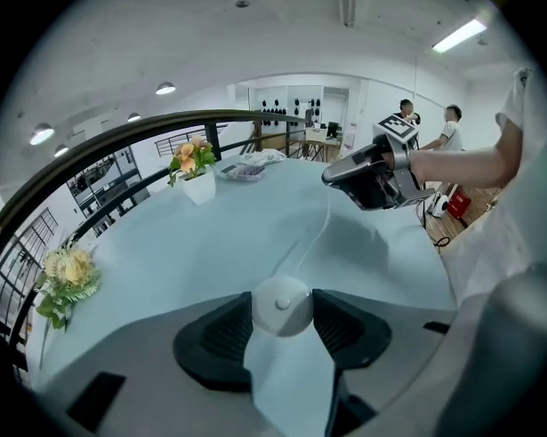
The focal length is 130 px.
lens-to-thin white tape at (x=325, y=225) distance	23.6 cm.
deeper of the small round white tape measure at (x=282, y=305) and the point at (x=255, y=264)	The point at (x=255, y=264).
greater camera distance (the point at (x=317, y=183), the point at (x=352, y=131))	The point at (x=352, y=131).
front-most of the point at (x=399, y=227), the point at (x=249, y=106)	The point at (x=399, y=227).
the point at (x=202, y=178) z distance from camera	27.4 cm.
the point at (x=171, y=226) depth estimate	24.1 cm.
